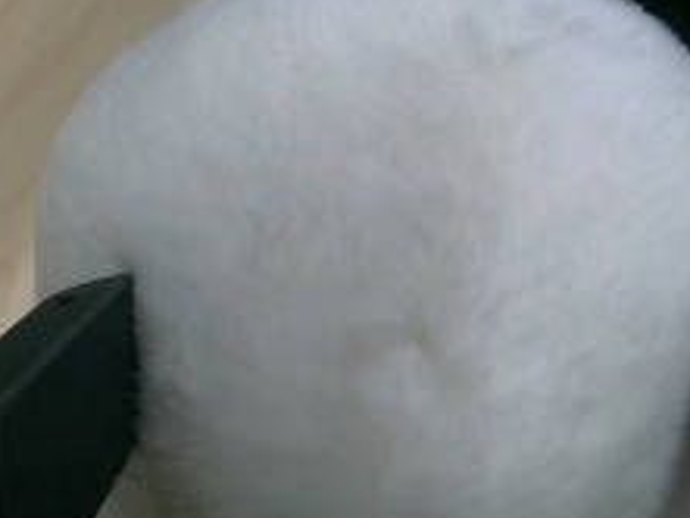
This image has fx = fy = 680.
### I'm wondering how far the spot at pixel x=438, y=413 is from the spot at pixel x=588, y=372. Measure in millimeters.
Looks like 19 mm.

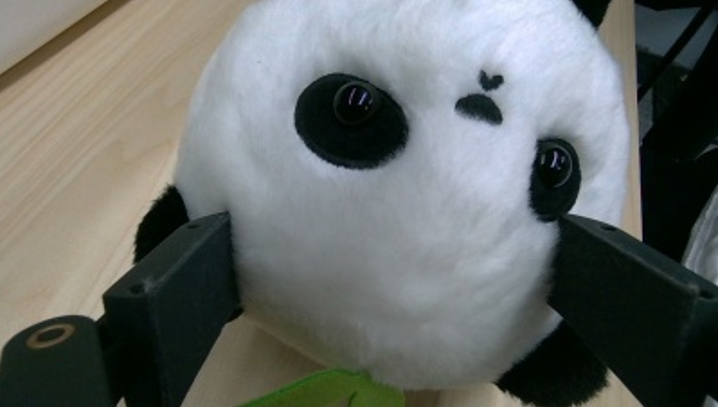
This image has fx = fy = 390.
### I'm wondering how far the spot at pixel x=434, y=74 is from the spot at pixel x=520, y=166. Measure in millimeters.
Looks like 29 mm.

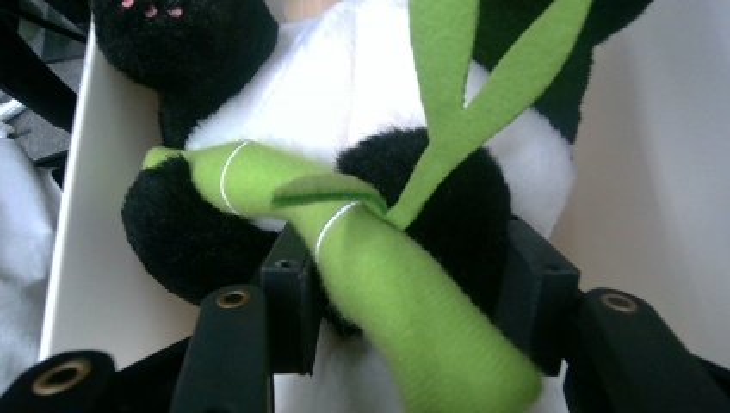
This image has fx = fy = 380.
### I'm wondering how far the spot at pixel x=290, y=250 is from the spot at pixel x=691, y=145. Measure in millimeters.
Looks like 262 mm.

